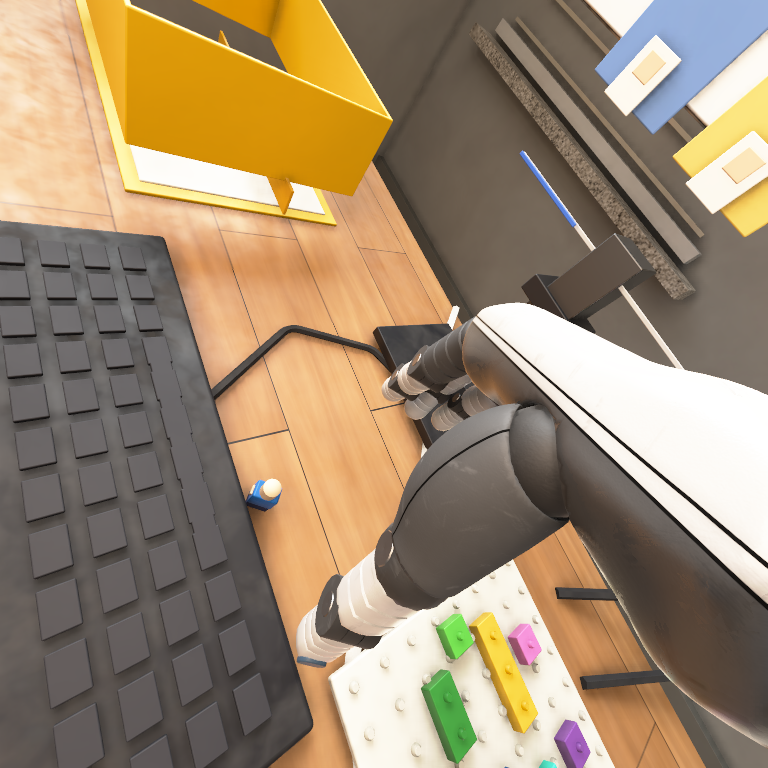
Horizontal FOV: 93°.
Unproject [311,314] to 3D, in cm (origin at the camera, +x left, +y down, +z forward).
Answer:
(11.3, -10.8, 56.7)

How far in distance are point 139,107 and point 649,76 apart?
534 millimetres

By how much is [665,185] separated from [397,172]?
152.5 cm

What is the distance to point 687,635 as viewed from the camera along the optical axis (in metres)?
0.063

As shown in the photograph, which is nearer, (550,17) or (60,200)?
(60,200)

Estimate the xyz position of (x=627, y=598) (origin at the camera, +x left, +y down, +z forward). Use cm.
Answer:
(-5.0, 4.4, 7.5)

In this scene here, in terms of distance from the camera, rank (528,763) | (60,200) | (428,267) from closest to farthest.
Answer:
(528,763), (60,200), (428,267)

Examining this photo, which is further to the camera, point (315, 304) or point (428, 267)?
point (428, 267)

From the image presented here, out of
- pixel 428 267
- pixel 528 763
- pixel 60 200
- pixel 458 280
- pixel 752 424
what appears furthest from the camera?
pixel 458 280

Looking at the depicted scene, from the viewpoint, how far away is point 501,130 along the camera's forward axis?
1.789 m

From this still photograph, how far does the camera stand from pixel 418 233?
7.329 ft

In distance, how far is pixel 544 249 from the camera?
1.708 m

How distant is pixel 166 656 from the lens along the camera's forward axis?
28.5cm

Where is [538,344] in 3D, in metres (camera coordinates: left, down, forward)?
(-0.049, -0.012, 0.115)

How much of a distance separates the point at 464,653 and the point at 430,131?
245.9 cm

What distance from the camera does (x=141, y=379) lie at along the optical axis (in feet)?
1.219

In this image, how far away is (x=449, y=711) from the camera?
365mm

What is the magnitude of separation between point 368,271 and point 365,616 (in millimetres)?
635

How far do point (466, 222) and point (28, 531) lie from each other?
213.0 centimetres

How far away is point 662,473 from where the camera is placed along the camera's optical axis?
0.069m

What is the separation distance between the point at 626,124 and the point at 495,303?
855 mm

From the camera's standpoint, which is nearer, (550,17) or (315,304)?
(315,304)

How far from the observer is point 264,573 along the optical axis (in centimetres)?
34.7
